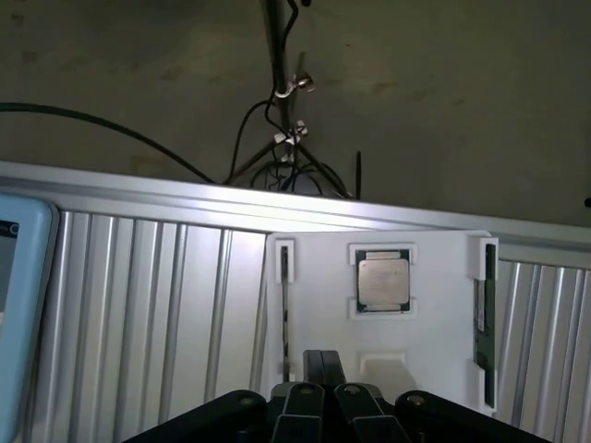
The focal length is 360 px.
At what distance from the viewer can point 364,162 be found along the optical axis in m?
1.163

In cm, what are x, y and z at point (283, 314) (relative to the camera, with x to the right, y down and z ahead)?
(-1.0, 7.5, 30.9)

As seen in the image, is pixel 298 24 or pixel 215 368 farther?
pixel 298 24

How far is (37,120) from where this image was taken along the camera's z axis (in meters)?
1.157

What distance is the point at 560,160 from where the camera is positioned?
1.176 meters

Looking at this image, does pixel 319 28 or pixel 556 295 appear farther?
pixel 319 28

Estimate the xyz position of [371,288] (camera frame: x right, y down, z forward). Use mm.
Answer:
(64, 52, 301)

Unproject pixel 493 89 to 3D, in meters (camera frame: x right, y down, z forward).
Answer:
(0.652, -0.446, 1.181)

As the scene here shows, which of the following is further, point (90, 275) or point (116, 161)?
point (116, 161)

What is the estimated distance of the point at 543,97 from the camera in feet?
3.877

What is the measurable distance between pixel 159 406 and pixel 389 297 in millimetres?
223

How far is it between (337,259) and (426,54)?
1121 millimetres

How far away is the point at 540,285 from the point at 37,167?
45.8 centimetres

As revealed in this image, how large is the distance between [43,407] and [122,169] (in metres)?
0.963

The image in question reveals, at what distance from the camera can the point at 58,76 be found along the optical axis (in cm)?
116.2

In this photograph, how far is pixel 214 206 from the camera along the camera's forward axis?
12.68 inches

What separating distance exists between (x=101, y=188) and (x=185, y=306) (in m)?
0.128

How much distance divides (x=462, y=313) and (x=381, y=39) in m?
1.113

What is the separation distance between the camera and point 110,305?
0.318m

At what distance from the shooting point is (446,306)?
1.029 ft

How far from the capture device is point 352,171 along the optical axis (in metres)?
1.161
